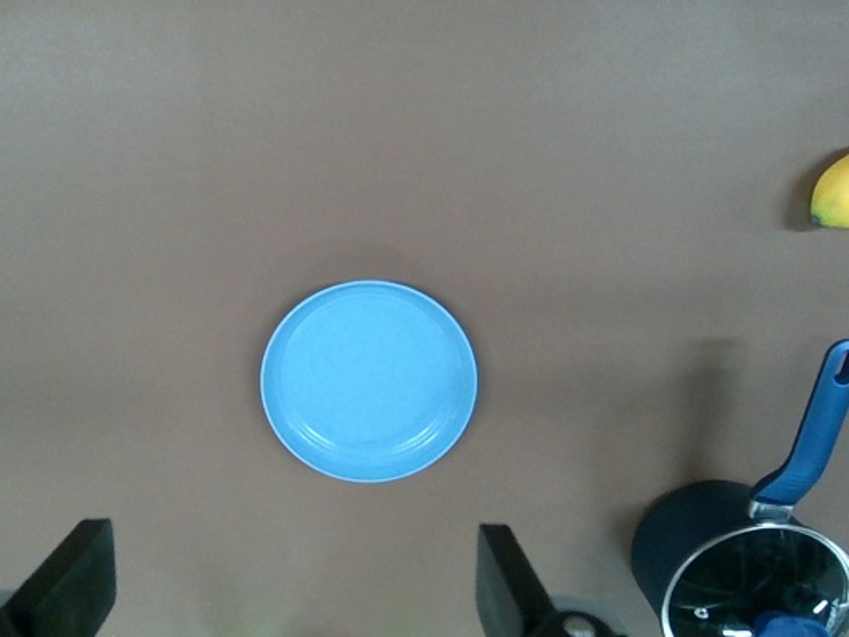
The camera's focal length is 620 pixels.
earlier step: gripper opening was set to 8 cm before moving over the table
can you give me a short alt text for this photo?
a robot gripper above a table with a blue plate, a lidded pot and part of a yellow object.
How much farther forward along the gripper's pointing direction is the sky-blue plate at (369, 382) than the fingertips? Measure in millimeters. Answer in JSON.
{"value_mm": 414}
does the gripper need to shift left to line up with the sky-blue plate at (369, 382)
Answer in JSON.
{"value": false}
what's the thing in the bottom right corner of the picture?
a pot with a glass lid
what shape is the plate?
round
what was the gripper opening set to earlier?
8 cm
